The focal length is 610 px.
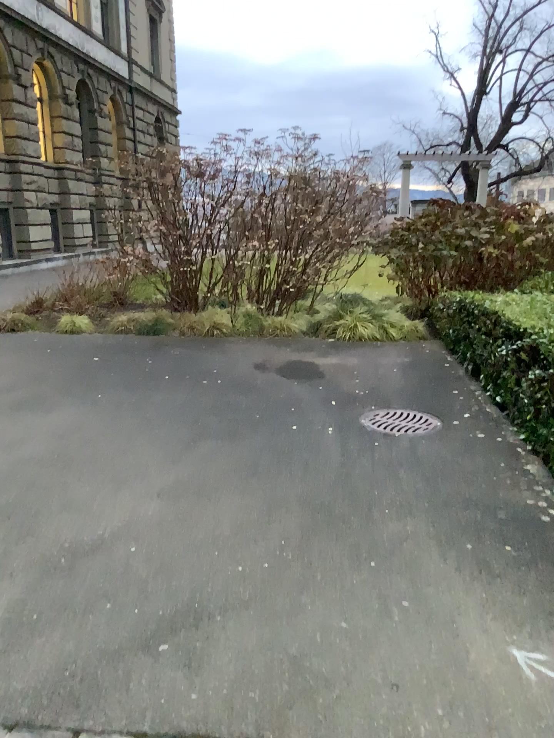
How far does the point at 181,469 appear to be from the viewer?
383cm

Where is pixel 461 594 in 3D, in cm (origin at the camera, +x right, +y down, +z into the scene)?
(78, 98, 257)

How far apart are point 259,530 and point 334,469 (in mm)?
908

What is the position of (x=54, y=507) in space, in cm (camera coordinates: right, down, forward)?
(-119, 79, 330)

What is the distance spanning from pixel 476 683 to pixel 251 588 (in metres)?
0.96

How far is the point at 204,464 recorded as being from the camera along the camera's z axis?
3.93 m

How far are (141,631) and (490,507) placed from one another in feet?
6.52

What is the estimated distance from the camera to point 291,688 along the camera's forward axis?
2.05 m

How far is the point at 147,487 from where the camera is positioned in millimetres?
3572

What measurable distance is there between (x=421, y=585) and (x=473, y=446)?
5.97 ft

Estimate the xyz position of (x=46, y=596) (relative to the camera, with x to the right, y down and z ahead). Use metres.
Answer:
(-0.95, 0.97, 2.53)

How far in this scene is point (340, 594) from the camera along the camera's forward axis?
2.57 meters

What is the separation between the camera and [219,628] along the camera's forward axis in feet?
7.69

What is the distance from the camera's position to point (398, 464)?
3.97 m

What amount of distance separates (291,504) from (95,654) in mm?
1434

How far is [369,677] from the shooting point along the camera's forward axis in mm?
2098

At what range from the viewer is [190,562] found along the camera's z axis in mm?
2809
